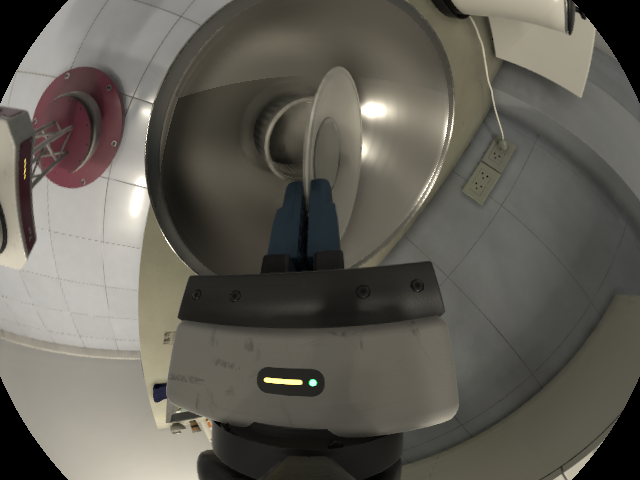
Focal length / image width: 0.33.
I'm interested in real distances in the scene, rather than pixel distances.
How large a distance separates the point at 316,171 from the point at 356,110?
0.092m

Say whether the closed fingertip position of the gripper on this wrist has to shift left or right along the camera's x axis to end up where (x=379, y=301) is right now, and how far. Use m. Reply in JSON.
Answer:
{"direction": "right", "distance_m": 0.023}

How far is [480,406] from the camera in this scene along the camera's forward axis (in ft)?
1.066

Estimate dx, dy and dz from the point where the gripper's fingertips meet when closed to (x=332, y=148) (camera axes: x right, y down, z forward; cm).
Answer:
(1.5, -5.6, 3.9)

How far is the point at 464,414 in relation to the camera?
34.6cm

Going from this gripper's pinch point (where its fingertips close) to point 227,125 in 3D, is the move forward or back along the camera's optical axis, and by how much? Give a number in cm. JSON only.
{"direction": "forward", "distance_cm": 3.1}

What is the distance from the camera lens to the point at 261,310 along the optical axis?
0.206 feet

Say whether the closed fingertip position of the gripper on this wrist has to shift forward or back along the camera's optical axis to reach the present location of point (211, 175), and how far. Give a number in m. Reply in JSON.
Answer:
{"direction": "forward", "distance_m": 0.034}

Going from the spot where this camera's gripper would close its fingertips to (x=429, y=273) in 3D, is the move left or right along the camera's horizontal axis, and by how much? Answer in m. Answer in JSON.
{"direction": "right", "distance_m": 0.041}

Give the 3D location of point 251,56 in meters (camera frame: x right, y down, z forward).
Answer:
(-0.052, -0.140, 0.111)

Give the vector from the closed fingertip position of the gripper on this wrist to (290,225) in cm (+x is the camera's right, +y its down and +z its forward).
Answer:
(-0.9, 1.6, -3.7)

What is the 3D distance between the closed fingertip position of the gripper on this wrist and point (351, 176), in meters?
0.106

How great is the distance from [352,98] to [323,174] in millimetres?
82

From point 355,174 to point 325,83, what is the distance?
0.433ft

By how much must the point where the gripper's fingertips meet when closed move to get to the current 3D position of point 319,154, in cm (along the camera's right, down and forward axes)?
(0.4, -4.0, 1.5)

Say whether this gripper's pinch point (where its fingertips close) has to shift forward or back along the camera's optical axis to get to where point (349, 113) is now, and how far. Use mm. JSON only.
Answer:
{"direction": "forward", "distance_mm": 42}

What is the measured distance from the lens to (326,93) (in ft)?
0.365

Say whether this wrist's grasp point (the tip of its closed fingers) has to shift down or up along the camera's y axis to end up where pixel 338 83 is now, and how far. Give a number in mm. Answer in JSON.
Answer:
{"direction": "up", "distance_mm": 92}

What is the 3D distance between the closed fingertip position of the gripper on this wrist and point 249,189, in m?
0.116

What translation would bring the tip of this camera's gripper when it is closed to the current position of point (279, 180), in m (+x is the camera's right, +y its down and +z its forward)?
(-0.045, -0.050, 0.116)
